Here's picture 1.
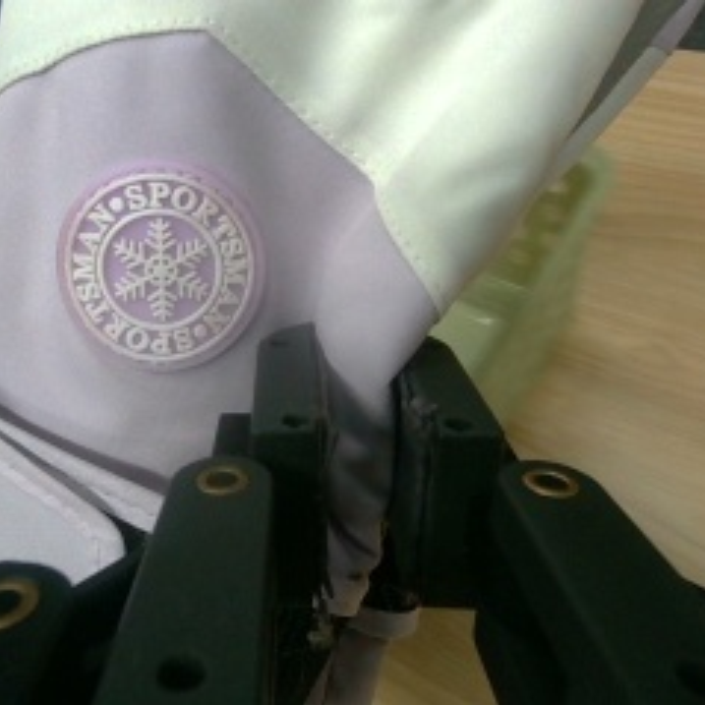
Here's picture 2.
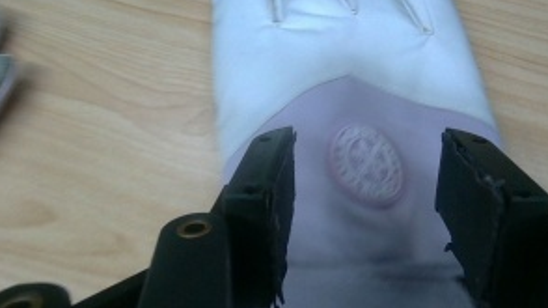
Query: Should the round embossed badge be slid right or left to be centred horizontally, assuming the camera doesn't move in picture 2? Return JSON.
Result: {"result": "left"}
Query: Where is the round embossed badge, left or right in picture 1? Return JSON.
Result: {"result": "left"}
